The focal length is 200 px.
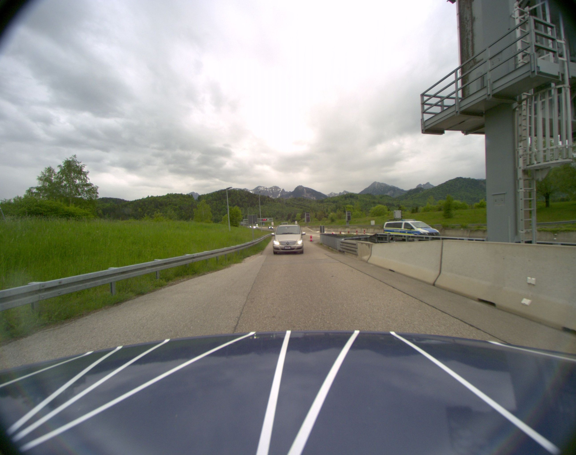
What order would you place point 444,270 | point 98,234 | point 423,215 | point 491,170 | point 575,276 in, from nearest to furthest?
point 575,276
point 444,270
point 491,170
point 98,234
point 423,215

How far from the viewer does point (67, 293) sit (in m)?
3.79

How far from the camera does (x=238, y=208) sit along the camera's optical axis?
5426 centimetres

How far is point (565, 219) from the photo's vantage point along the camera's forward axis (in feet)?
90.2

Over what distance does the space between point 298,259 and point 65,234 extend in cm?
1089

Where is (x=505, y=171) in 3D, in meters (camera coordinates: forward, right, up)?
(5.71, 6.11, 1.65)

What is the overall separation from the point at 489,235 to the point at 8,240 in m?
15.0

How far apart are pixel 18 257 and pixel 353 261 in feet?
37.7

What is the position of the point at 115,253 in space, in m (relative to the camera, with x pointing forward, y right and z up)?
(7.89, -6.76, -0.91)

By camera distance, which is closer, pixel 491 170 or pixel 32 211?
pixel 491 170

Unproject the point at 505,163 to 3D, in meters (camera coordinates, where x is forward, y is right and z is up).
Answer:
(5.68, 6.08, 1.86)

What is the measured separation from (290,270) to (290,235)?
5189 millimetres

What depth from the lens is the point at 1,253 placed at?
5222mm

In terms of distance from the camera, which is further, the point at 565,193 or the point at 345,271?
the point at 565,193

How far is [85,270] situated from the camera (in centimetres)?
615

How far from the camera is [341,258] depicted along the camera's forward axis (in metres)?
11.0

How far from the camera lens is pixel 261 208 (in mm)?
50329

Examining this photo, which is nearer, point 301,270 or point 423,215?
point 301,270

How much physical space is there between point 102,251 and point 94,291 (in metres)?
4.91

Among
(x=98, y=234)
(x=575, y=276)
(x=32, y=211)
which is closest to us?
(x=575, y=276)

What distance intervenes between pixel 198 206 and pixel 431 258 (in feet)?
207

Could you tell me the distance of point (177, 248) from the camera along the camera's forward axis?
10.8 meters

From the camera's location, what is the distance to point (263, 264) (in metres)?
10.0
